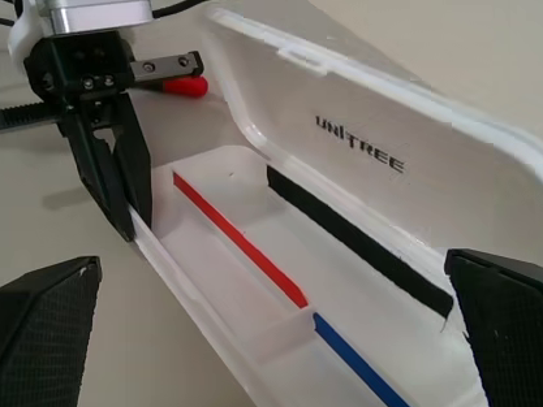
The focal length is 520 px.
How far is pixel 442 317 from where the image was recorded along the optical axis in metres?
0.232

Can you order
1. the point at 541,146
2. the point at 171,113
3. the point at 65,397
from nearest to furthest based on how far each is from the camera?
the point at 65,397
the point at 541,146
the point at 171,113

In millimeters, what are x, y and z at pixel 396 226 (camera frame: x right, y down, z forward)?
(60, 11, 248)

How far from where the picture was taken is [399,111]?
7.54 inches

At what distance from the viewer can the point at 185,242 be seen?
26.9 cm

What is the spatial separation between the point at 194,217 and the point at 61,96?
9.3 centimetres

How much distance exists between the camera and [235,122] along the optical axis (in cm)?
34.8

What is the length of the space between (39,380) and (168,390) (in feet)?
0.464

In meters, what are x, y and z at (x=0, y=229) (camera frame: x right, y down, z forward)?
(-0.146, 0.014, 0.264)

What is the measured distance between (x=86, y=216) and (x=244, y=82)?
11.7 cm

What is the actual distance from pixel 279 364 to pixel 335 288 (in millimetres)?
51

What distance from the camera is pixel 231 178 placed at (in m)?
0.307

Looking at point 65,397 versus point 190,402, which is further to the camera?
point 190,402

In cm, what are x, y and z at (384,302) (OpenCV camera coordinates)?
(5.3, 4.6, 24.0)

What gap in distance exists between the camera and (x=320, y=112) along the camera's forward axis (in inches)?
9.78

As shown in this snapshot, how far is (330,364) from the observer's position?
0.706 feet

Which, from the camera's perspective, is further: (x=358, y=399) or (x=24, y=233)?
(x=24, y=233)

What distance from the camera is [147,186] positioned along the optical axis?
264 millimetres

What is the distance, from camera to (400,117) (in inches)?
7.65

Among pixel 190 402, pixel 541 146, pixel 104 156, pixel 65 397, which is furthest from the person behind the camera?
pixel 104 156

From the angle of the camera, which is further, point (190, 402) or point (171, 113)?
point (171, 113)

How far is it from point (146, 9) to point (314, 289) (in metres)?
0.144

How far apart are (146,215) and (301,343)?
10.3 centimetres
